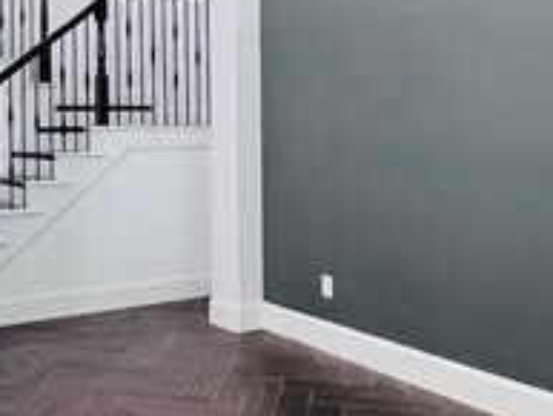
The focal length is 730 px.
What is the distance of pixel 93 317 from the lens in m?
4.59

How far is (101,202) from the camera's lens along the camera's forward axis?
4.68 metres

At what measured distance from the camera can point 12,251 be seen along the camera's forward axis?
14.2 ft

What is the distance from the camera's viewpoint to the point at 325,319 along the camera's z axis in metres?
4.13

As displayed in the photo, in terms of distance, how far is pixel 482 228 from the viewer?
3355 mm

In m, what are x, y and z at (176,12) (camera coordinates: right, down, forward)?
(-0.85, -1.61, 5.83)

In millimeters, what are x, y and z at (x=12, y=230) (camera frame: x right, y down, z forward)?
(-1637, 139, 4323)

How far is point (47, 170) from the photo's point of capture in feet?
15.8

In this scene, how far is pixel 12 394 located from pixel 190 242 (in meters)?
2.06

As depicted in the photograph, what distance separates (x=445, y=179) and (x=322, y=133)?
0.80 metres

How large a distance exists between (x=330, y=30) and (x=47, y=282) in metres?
2.30

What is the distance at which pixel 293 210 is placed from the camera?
426 centimetres

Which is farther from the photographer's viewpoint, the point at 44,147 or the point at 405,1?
the point at 44,147

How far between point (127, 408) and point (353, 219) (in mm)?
1493

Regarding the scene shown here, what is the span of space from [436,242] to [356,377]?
770 mm

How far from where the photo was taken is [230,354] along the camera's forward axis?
3995 millimetres

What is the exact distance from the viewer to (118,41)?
5.91m

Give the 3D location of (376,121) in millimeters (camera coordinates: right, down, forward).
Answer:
(456, -439, 3726)

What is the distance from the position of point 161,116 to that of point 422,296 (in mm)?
3082
